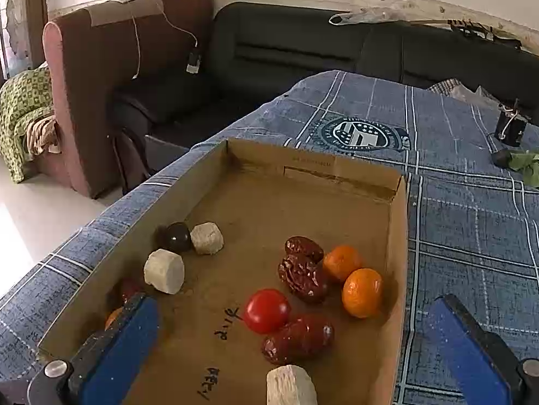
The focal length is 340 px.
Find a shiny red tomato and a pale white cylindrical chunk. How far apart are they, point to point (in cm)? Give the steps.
Shiny red tomato: at (267, 308), depth ≈ 21.0 cm
Pale white cylindrical chunk: at (164, 266), depth ≈ 22.9 cm
Difference in the image plane ≈ 8.0 cm
Depth difference = 22.9 - 21.0 = 1.9 cm
Distance = √(difference in the image plane² + depth difference²) = √(8.0² + 1.9²) = 8.2 cm
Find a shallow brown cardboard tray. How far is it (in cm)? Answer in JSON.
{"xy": [264, 195], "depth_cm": 35.2}
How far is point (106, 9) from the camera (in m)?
1.116
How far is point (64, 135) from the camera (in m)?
1.291
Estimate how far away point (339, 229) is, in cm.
31.8
